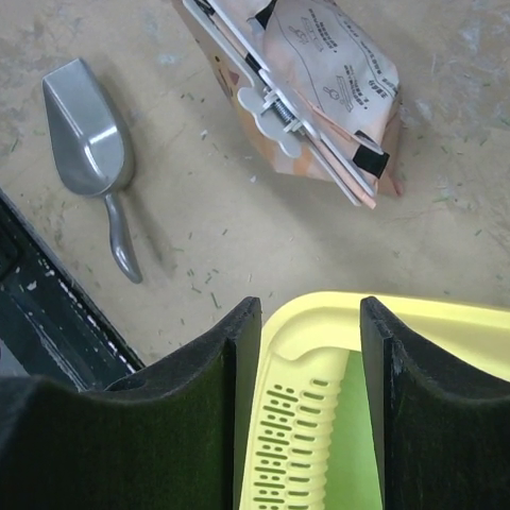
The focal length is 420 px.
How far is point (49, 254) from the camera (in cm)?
48.0
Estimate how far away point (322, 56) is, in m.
0.27
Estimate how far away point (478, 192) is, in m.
0.37
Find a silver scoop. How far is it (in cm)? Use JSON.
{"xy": [91, 149], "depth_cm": 44.3}
